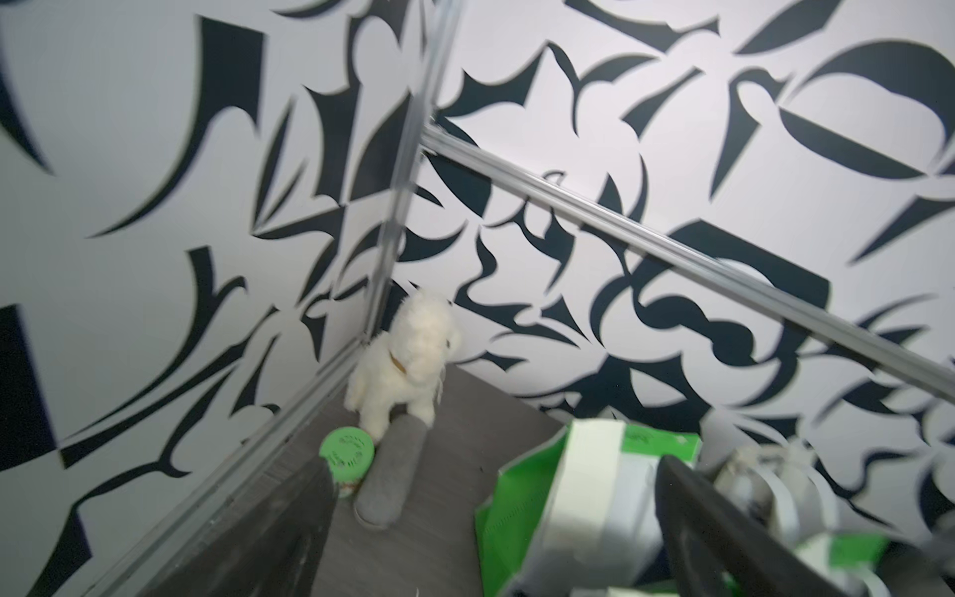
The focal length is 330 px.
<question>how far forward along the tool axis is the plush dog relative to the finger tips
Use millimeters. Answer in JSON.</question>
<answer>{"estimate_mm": 304}</answer>
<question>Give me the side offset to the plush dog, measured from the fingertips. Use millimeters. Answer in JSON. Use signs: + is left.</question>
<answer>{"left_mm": 121}</answer>
